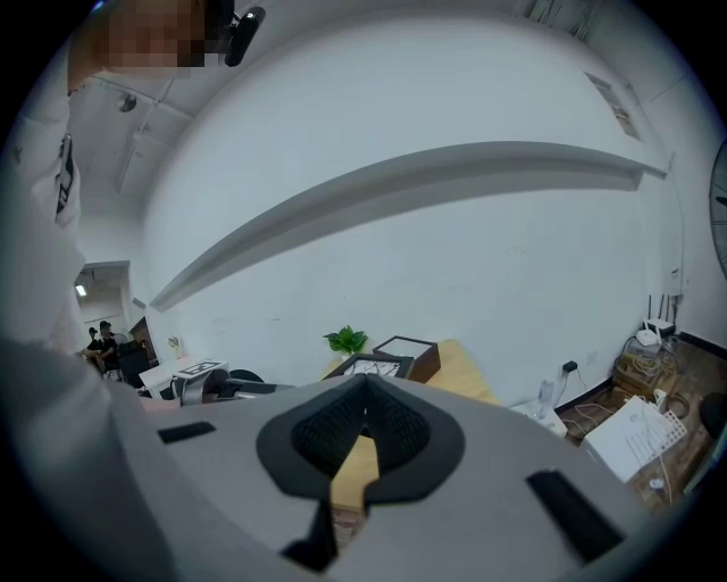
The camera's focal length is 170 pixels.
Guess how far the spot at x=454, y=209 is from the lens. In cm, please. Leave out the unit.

64.7

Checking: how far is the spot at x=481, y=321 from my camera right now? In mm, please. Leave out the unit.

675

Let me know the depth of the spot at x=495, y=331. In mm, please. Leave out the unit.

662

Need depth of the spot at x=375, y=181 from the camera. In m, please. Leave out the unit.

0.689

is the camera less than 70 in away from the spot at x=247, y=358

Yes

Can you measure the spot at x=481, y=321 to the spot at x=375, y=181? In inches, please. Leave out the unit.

30.8

